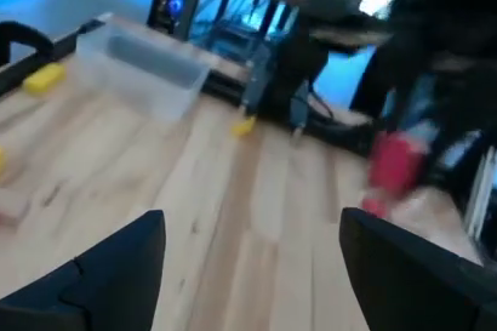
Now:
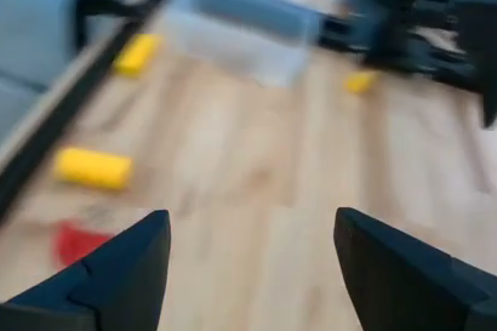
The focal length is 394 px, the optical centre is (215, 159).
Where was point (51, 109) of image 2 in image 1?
out of view
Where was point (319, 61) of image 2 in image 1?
[212, 108]
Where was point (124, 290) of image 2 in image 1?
on the gripper
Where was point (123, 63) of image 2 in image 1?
[30, 82]
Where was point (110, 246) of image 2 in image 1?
on the gripper
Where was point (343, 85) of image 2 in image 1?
[228, 128]
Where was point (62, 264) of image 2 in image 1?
out of view
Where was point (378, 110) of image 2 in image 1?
[255, 151]
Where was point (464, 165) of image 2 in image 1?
[320, 200]
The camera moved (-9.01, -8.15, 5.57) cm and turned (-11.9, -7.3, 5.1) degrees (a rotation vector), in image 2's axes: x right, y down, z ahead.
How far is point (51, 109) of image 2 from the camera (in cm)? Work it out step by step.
Match in image 1: out of view, so can't triangulate
Estimated depth ≈ 41.1 cm
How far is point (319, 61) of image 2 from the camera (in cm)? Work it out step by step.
Match in image 1: (212, 108)
Lens distortion: small
Corrected for the turn = (212, 108) rotated by (11.9, 7.3, -5.1) degrees = (255, 19)
Parallax in x = 255 − 319 = -64 px
Pixels from centre = 255 − 215 = 40 px
Depth = (focal length × move right − pixels from centre × move ahead) / parallax = (394 × (-9.01) − 40 × 5.57) / (-64) = (-3549.94 − 222.8) / (-64) = -3772.74 / (-64) = 58.9 cm
